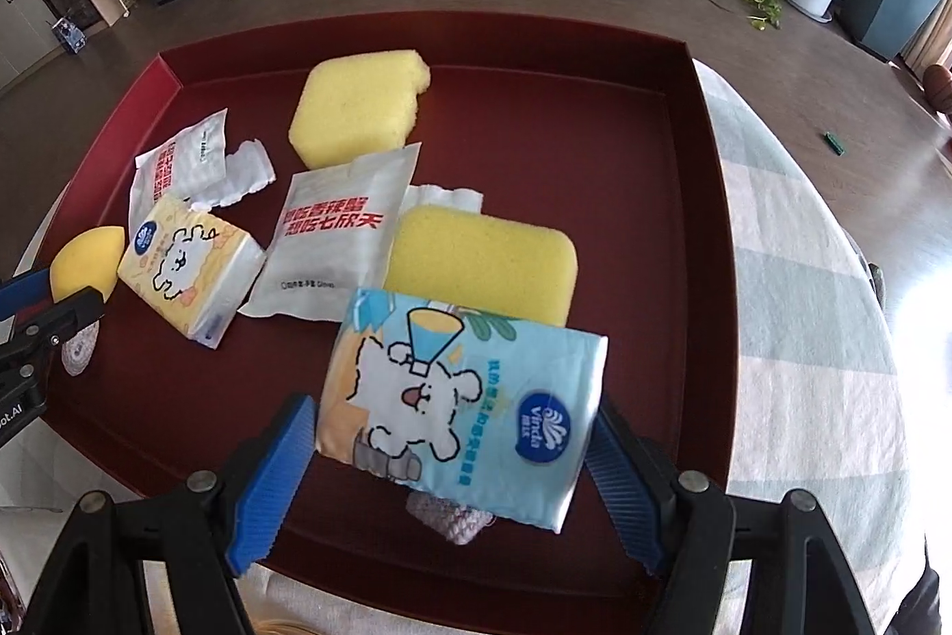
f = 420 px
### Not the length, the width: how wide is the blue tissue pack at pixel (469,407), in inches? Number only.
2.0

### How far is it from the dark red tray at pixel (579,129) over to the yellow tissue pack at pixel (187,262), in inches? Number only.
7.7

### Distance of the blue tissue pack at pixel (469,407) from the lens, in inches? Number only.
4.1

